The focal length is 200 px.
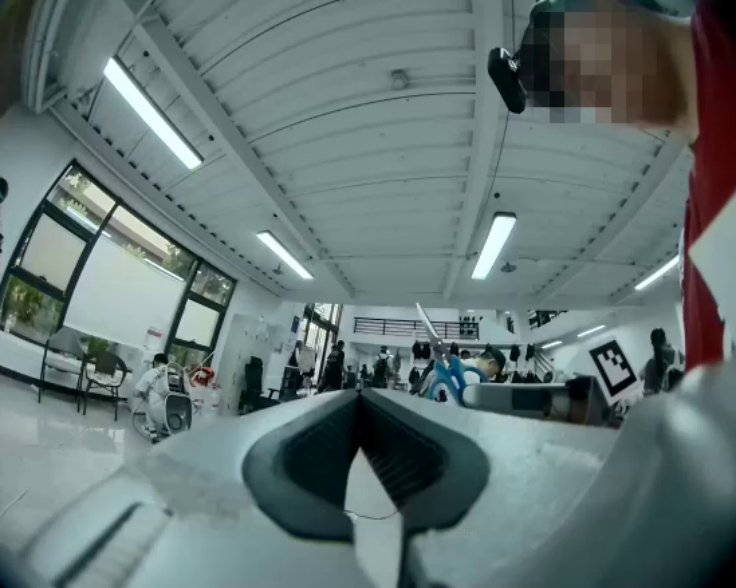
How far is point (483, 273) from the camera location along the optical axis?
2323mm

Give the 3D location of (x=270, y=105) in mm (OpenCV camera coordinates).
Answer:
(-698, -1398, 1034)

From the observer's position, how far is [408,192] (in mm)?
1784

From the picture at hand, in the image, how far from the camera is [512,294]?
3.428 meters

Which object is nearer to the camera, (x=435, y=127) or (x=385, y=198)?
(x=435, y=127)

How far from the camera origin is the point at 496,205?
1.758 meters

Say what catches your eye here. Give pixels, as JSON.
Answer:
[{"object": "scissors", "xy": [452, 377]}]

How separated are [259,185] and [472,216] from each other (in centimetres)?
202.6

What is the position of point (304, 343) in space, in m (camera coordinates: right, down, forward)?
(-1.387, 1.119, 4.305)

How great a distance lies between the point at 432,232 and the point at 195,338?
401.1cm

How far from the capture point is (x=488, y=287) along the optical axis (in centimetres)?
334.3

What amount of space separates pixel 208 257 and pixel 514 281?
17.249 feet

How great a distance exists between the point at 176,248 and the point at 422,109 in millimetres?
3713

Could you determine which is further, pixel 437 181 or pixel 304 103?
pixel 437 181

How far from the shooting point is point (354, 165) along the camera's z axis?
5.121ft

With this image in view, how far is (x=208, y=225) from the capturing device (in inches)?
96.58

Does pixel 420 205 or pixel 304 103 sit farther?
pixel 420 205

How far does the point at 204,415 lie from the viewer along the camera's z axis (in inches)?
86.50
